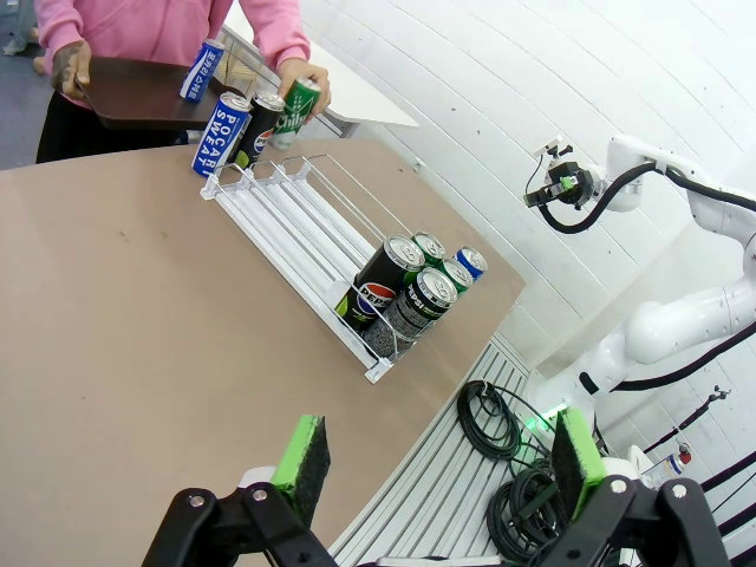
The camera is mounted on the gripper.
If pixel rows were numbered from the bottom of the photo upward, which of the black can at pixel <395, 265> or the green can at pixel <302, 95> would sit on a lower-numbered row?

the black can

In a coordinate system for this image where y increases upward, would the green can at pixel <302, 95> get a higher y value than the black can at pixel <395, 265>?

yes

